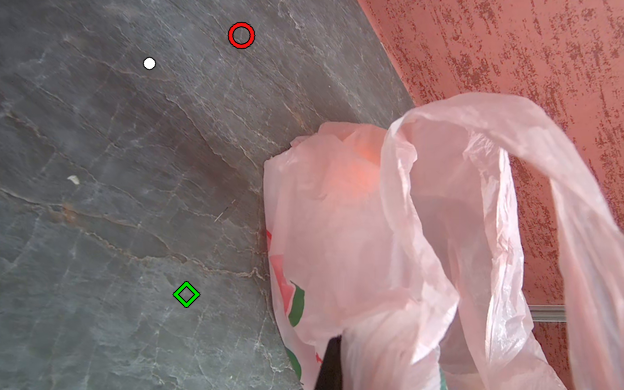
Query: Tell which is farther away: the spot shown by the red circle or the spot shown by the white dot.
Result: the spot shown by the red circle
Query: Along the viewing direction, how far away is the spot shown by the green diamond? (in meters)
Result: 0.208 m
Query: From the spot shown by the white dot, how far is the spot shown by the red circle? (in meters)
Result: 0.102 m
